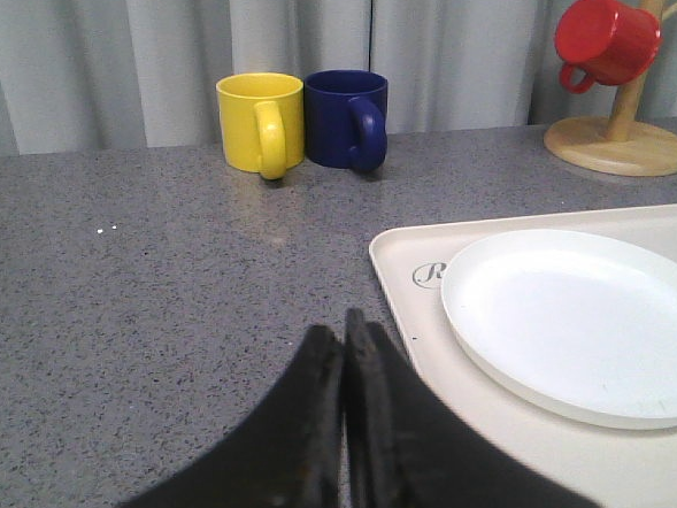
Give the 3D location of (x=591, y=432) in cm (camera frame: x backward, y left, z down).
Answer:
(-30.6, -13.5, 9.5)

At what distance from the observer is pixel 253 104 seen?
1.764ft

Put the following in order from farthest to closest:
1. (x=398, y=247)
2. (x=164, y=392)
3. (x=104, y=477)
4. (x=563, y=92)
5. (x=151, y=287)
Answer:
(x=563, y=92), (x=398, y=247), (x=151, y=287), (x=164, y=392), (x=104, y=477)

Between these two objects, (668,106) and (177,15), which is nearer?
(177,15)

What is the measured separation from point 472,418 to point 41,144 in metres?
0.547

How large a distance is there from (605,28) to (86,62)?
20.62 inches

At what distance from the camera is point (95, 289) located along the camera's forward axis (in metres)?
0.416

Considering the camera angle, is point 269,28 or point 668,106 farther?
point 668,106

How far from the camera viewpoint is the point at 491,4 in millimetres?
609

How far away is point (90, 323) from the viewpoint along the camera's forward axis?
1.255 ft

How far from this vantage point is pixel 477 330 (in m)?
0.371

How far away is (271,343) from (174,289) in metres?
0.097

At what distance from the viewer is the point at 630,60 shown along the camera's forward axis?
0.518 meters

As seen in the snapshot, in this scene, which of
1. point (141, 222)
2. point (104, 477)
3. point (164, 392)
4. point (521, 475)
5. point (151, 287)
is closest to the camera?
point (521, 475)

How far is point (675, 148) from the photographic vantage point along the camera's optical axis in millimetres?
602

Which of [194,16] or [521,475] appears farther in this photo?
[194,16]

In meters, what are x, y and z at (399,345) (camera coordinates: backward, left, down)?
(-0.364, -0.039, 0.059)

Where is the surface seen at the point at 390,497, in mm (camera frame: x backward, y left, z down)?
(-73, -7, 31)

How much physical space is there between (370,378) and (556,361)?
287mm

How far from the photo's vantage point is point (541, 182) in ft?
1.844

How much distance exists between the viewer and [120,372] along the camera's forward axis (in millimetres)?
345

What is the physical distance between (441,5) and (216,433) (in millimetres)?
516

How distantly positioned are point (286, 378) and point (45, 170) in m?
0.584
